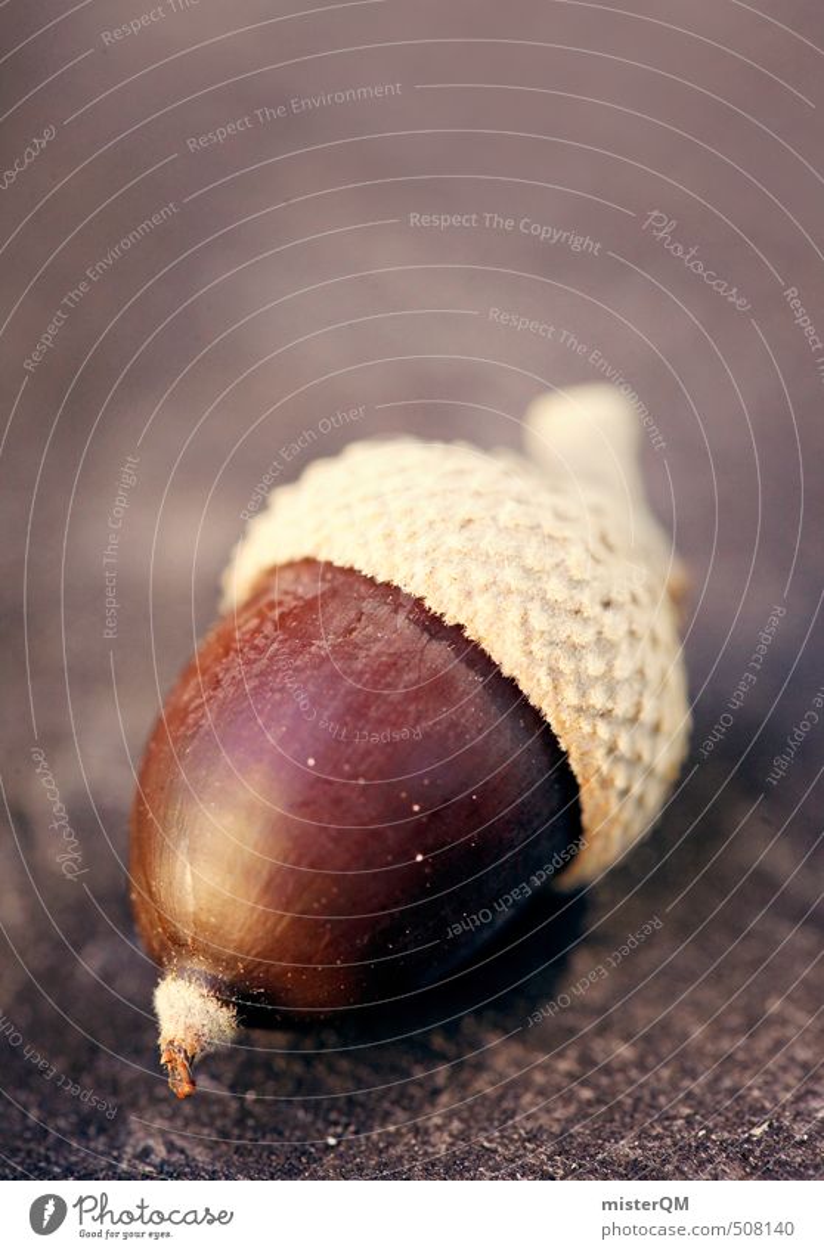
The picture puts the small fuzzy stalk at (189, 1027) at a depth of forty-two millimetres.
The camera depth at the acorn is forty-two millimetres.
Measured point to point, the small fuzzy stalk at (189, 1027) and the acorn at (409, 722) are twelve millimetres apart.
